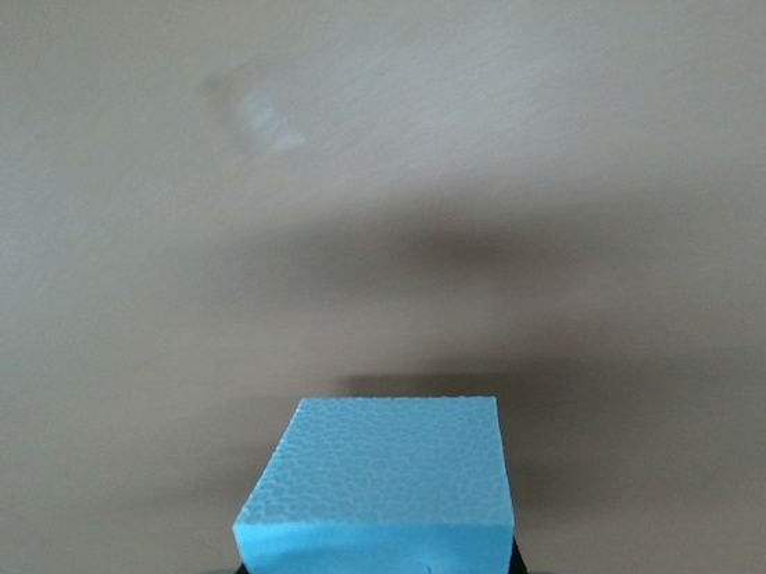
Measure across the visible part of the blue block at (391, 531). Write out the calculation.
Actual span ≈ 5.9 cm
Endpoints: (235, 531), (512, 531)
Span in pixels = 512 − 235 = 277 px
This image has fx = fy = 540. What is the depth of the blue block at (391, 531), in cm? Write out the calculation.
Depth = focal length × actual span ÷ span in pixels = 540 × 5.9 ÷ 277 = 11.5 cm
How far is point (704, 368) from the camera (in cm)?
18.7
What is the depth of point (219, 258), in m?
0.18
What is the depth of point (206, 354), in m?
0.20
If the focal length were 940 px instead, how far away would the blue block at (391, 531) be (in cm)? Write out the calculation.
Depth = focal length × actual span ÷ span in pixels = 940 × 5.9 ÷ 277 = 20.0 cm
